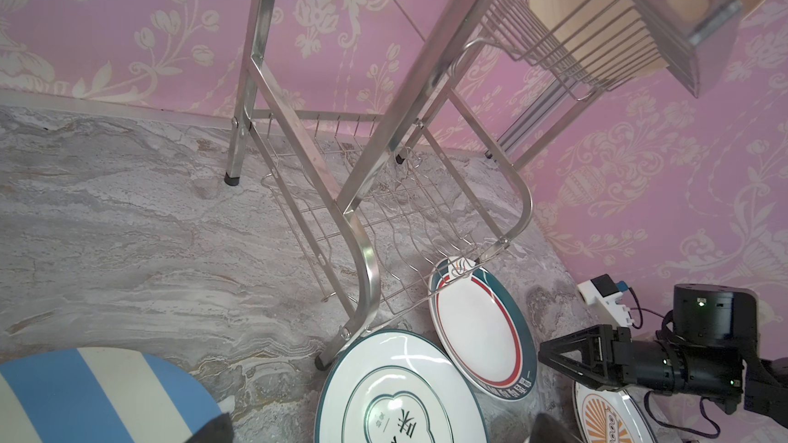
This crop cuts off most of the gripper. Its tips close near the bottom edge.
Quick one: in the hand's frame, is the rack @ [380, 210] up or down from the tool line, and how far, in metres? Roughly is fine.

0.07 down

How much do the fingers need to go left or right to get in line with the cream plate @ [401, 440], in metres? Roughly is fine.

0.02 to the right

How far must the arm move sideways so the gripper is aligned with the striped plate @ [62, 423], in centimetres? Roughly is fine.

21 to the left

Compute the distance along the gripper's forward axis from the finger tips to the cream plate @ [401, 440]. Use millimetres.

142

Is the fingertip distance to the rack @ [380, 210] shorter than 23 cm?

nope

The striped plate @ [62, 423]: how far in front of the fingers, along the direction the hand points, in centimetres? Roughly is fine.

8

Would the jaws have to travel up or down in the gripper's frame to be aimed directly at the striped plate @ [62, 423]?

down

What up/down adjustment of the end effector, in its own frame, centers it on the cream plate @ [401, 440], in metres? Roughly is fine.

0.21 down

